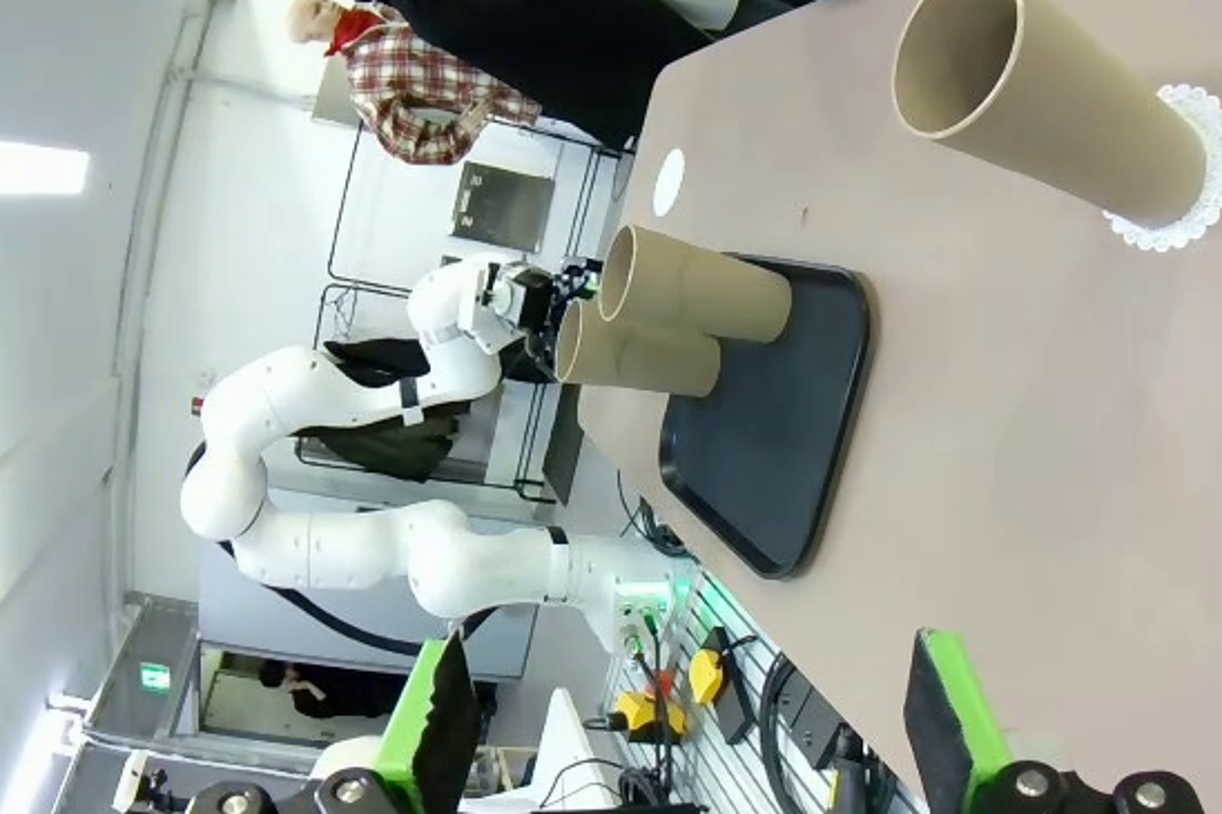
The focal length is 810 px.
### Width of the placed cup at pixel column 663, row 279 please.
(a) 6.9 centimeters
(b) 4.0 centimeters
(a)

